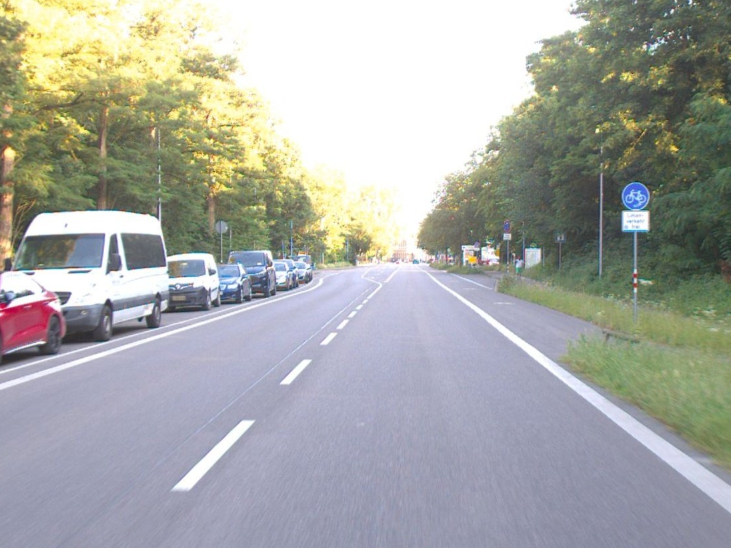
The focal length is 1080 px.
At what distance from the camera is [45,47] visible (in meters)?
36.4

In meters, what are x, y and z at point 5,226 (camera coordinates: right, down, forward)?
(-12.91, -1.66, 39.70)

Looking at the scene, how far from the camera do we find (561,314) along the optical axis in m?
28.6

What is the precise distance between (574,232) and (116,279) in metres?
44.1

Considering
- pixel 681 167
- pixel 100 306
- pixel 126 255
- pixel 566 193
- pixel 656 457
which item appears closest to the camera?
pixel 656 457

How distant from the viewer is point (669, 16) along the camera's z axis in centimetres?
3658

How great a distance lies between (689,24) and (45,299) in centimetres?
2910

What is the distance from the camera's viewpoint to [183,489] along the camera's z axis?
687cm

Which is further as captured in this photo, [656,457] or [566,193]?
[566,193]

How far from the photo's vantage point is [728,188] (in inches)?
1348

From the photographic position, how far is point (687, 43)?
133 feet

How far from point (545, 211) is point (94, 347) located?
157 ft

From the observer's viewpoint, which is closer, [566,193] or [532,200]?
[566,193]

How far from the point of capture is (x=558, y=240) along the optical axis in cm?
7005

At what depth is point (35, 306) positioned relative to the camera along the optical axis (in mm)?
17844

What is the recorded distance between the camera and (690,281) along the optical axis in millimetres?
36595

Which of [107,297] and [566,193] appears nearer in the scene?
[107,297]

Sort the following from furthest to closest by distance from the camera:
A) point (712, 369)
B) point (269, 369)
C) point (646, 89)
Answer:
point (646, 89) > point (269, 369) > point (712, 369)

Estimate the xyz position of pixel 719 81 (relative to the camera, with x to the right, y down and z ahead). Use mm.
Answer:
(12357, -6410, 36751)

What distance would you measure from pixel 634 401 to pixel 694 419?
1972 millimetres

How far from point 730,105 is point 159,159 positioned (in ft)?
98.3

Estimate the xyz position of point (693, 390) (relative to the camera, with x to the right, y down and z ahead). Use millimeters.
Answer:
(3072, 1039, 9935)

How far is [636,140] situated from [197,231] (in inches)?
1600
